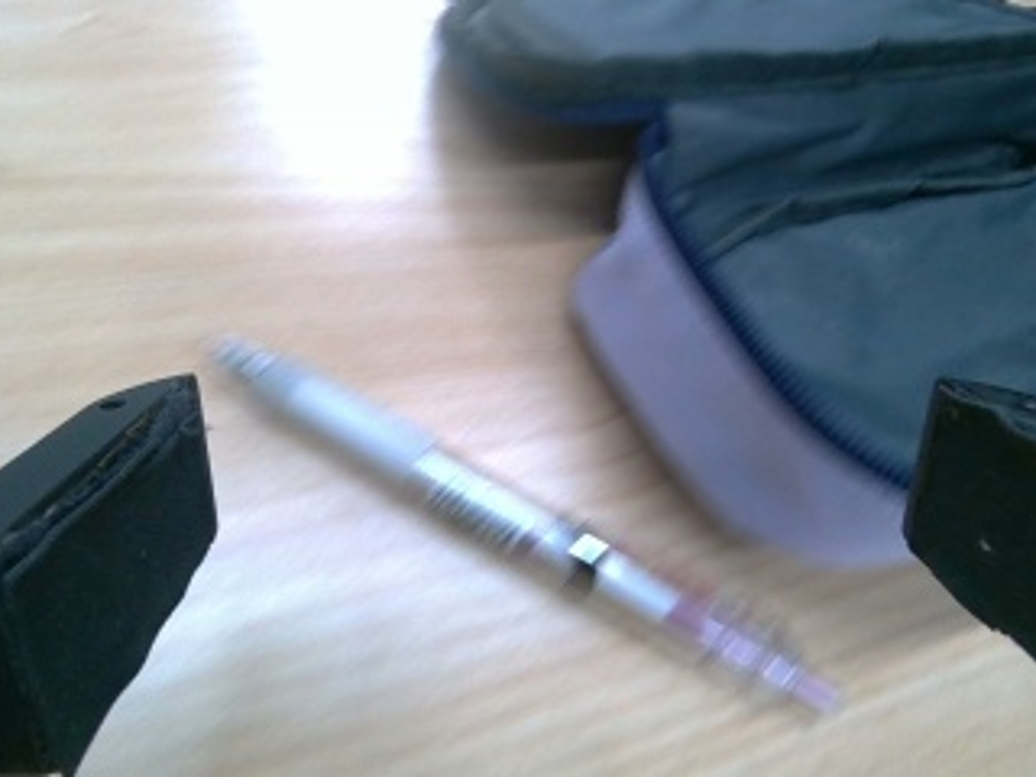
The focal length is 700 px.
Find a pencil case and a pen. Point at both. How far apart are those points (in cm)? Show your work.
Pencil case: pixel (898, 212), depth ~ 21.9 cm
Pen: pixel (377, 438), depth ~ 14.5 cm
Offset across the image ~ 16.6 cm
Depth offset = 21.9 - 14.5 = 7.4 cm
Distance = sqrt(offset across the image**2 + depth offset**2) = sqrt(16.6**2 + 7.4**2) = 18.2 cm
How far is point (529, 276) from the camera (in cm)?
18.7
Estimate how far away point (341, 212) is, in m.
0.186
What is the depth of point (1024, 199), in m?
0.236
